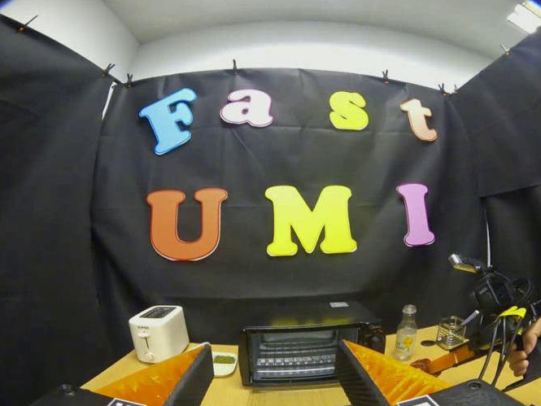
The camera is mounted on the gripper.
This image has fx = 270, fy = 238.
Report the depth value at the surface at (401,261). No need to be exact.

about 0.88 m

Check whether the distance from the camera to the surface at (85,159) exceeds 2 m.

no

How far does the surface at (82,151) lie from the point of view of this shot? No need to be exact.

about 0.80 m

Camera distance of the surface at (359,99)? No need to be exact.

about 1.08 m

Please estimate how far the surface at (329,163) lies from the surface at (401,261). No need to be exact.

about 0.51 m

